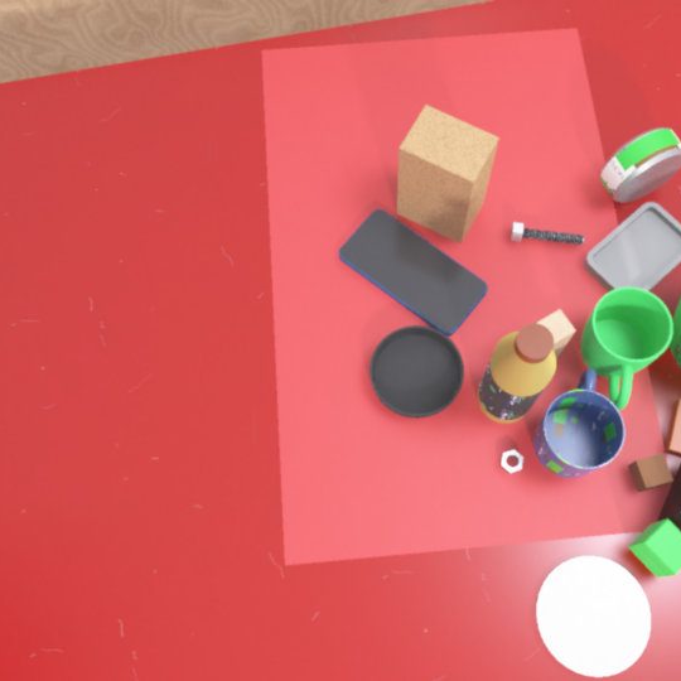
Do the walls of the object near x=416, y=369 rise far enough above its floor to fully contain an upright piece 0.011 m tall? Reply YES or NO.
YES
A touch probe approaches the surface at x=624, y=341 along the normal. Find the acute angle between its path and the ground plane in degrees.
90 deg
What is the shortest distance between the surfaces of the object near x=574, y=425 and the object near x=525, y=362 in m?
0.013 m
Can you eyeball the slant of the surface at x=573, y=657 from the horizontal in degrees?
0 deg
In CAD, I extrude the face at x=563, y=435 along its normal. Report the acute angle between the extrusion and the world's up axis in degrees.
0 deg
